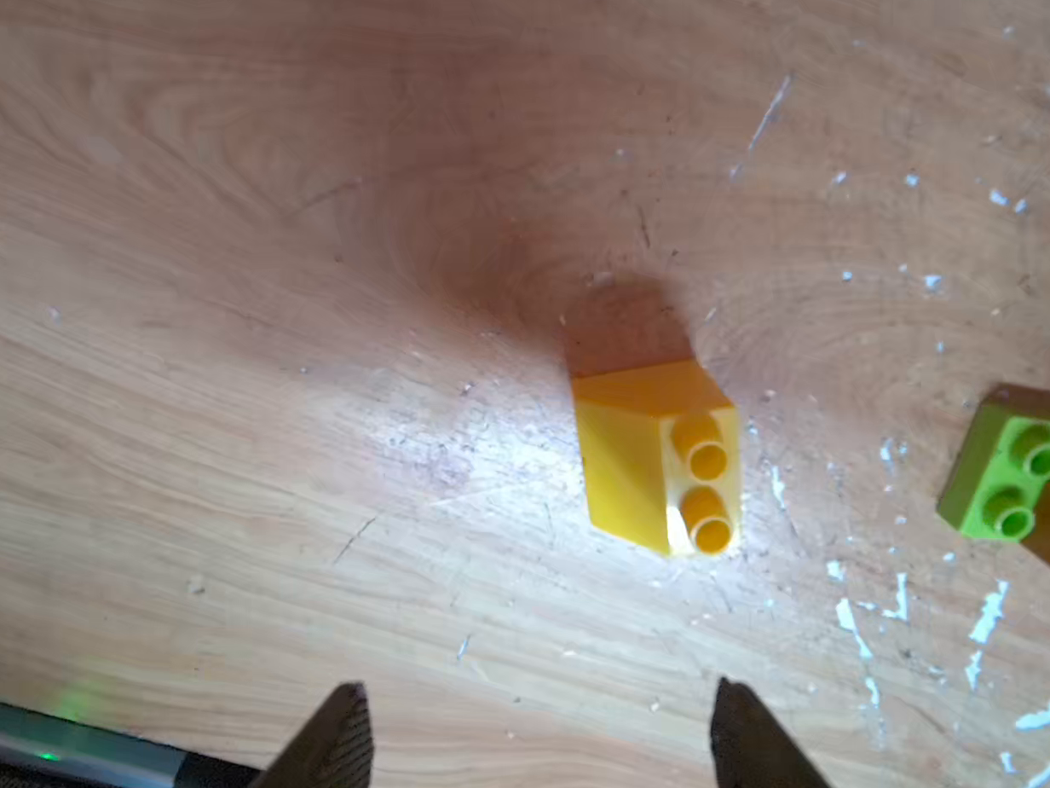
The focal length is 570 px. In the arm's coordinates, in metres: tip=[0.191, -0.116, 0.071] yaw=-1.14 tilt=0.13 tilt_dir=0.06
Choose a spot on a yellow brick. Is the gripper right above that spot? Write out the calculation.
Yellow brick: pixel (657, 456)
Where the gripper would land: (522, 506)
Gap right in the picture ≈ 0.025 m
Gap up in the picture ≈ 0.028 m
Picture right, in the arm's axes = (cos(yaw), sin(yaw)) = (cos(-1.14), sin(-1.14)) = (0.418, -0.909)
Picture up, in the arm's axes = (-sin(yaw), cos(yaw)) = (0.909, 0.418)
Move = gap right × picture right + gap up × picture up = 0.025 × (0.418, -0.909) + 0.028 × (0.909, 0.418) = (0.036, -0.011) m
Target = tip + move = (0.191, -0.116) + (0.036, -0.011) = (0.227, -0.127) m
Length of the move = √(0.036² + (-0.011)²) = 0.038 m
Lined up (within 0.02 m)? 0.038 ≥ 0.02, so no
